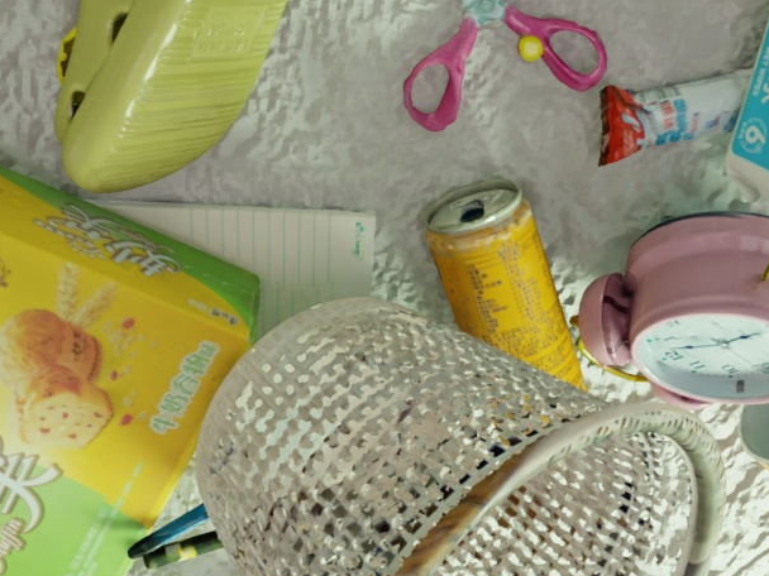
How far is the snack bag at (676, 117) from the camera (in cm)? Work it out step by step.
Endpoints: (601, 125), (740, 108)
Physical size ≈ 7.4 cm
Apparent size = √((740 - 601)² + (125 - 108)²) = 140 px
Focal length ≈ 1160 px
Distance = focal length × physical size / apparent size = 1160 × 7.4 / 140 = 61.3 cm
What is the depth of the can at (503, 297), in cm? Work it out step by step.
Endpoints: (499, 179), (565, 381)
Physical size ≈ 11.7 cm
Apparent size = √((565 - 499)² + (381 - 179)²) = 213 px
Distance = focal length × physical size / apparent size = 1160 × 11.7 / 213 = 63.7 cm
